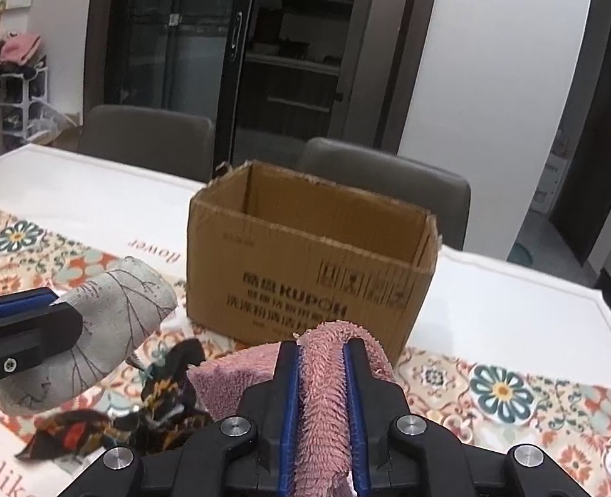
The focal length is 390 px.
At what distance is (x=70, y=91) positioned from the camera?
64.33 inches

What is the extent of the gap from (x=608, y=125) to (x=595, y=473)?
3249 millimetres

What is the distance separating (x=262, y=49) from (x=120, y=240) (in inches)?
132.81

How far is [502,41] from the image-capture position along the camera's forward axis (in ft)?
3.67

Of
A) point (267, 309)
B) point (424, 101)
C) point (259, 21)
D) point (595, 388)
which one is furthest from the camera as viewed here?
point (259, 21)

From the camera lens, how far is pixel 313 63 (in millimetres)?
3138

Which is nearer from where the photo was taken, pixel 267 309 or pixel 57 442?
pixel 57 442

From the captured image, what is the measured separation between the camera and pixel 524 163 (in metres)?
1.30

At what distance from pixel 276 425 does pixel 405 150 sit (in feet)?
4.79

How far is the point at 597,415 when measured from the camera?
362 millimetres

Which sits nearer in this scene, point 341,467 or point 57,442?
point 341,467

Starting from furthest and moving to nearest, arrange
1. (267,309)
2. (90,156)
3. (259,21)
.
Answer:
(259,21)
(90,156)
(267,309)

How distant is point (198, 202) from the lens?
345mm

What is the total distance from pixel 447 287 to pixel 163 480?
569mm

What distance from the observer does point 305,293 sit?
1.143ft

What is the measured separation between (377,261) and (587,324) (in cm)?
50.4

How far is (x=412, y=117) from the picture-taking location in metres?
1.35

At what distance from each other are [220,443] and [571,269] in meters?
3.01

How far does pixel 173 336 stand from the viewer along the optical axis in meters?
0.40

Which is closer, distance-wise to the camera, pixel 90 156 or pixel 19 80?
pixel 90 156

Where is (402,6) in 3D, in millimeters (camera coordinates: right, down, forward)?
(381, -979, 1309)

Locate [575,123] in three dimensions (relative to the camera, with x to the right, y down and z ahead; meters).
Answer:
(2.511, -1.179, 2.831)

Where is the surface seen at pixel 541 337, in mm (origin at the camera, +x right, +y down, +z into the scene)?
(353, 135, 493)
